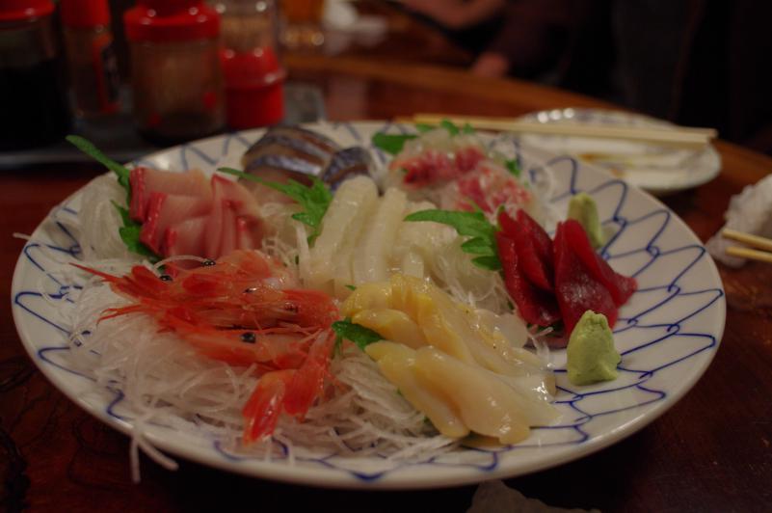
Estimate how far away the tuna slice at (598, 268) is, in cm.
31.4
